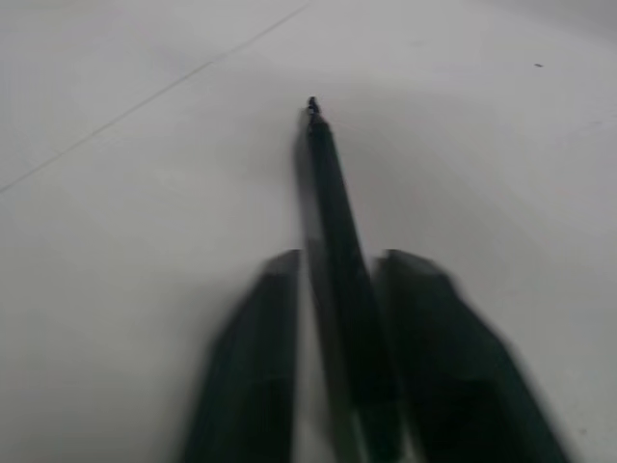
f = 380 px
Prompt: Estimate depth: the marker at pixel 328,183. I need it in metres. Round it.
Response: 0.11 metres

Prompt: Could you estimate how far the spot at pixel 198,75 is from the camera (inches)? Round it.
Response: 6 inches

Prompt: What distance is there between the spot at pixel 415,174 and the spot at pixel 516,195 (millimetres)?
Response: 28 millimetres

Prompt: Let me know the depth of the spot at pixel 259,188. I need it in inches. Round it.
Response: 4 inches

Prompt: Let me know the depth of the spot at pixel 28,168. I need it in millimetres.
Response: 130 millimetres

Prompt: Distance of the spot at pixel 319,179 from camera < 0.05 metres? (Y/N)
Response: N

